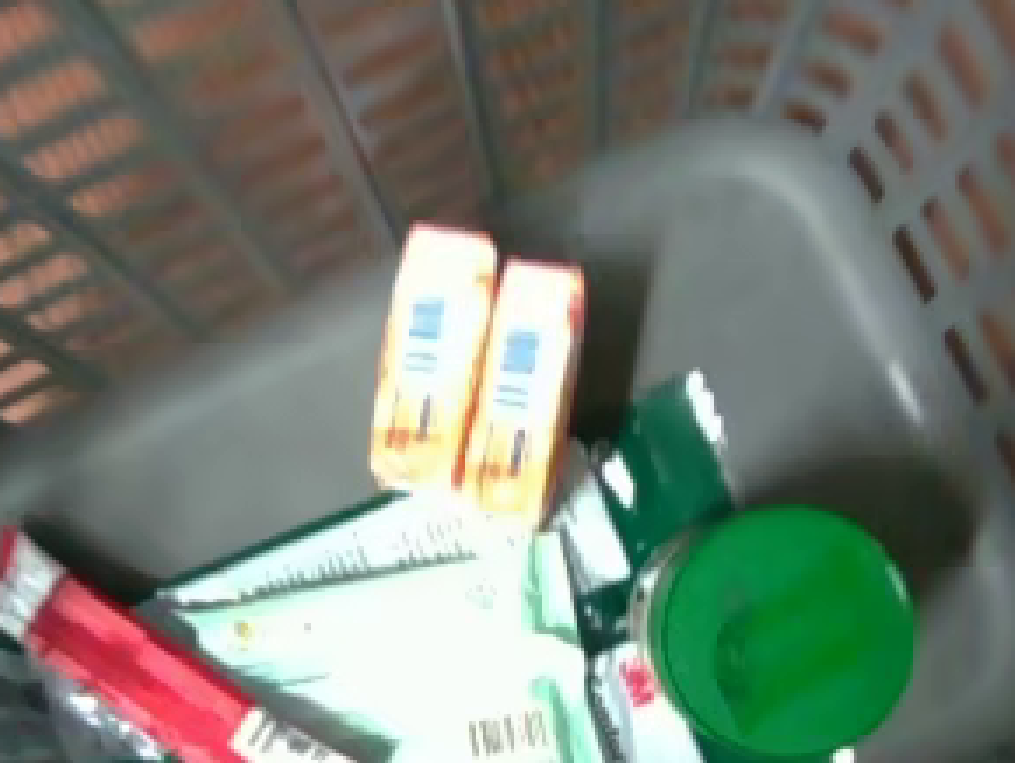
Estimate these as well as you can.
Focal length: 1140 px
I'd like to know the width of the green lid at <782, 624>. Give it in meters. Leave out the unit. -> 0.066
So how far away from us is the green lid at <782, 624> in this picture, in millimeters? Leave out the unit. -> 290
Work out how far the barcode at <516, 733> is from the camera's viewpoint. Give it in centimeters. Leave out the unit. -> 34.6
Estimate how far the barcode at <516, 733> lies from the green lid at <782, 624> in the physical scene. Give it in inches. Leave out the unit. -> 3.7
